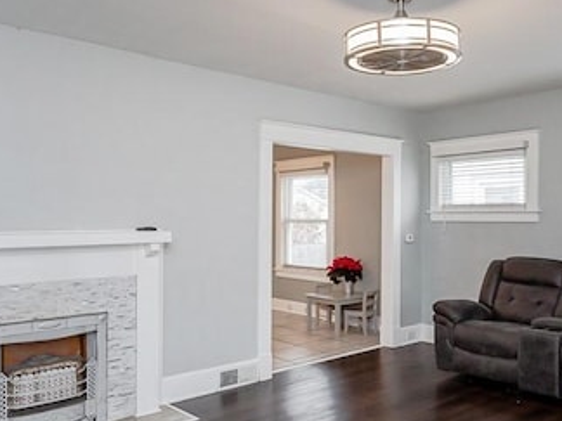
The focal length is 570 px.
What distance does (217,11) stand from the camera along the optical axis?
343 cm

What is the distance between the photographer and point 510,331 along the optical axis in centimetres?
421

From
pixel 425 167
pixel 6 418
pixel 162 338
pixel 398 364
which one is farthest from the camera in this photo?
pixel 425 167

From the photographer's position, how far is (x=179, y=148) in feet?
15.0

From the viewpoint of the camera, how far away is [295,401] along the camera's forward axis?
14.1 ft

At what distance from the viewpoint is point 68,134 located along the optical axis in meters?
4.09

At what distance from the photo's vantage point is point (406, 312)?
611 cm

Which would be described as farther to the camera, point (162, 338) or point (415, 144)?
point (415, 144)

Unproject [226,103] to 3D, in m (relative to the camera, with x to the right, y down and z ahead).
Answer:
(-0.42, -0.87, 4.82)

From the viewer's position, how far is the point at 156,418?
4066 mm

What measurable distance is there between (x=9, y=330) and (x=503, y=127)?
4.44m

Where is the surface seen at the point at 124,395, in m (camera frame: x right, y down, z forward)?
(-1.04, 1.27, 4.09)

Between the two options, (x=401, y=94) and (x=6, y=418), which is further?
(x=401, y=94)

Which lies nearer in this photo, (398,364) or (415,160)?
(398,364)

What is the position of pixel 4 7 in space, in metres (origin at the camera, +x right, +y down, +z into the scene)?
(-1.53, -1.14, 3.58)

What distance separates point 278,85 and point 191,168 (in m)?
1.13

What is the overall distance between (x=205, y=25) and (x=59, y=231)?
1654 millimetres

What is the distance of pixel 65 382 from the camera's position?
3.86 meters

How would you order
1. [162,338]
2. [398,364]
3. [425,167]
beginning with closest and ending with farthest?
[162,338] → [398,364] → [425,167]

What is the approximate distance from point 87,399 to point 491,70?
149 inches

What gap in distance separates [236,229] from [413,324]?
2.52 metres

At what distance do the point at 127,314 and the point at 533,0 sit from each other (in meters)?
3.28

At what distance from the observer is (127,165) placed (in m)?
4.32
